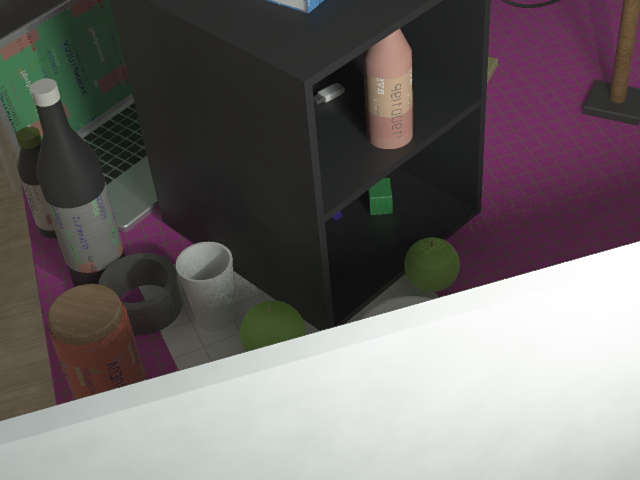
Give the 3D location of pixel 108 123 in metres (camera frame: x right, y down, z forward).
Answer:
(-0.323, -0.178, 1.616)

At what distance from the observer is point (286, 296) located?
4.298ft

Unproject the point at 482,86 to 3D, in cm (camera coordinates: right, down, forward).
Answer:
(19.6, -18.5, 128.0)

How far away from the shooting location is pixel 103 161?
155.1 centimetres

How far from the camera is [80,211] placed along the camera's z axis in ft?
4.182

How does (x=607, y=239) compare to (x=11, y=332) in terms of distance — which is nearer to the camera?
(x=607, y=239)

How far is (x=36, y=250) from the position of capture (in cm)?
144.0

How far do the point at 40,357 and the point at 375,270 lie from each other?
115.5 centimetres

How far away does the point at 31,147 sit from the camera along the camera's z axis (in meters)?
1.361

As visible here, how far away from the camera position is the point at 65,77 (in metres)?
1.550

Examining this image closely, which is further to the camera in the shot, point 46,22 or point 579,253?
point 46,22

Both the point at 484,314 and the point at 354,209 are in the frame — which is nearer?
the point at 484,314

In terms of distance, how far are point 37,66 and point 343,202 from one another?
580mm

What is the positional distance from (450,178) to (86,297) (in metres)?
0.525

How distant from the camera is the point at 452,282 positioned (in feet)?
4.300

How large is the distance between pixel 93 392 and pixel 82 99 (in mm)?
567

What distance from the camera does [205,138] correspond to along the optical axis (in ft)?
4.057
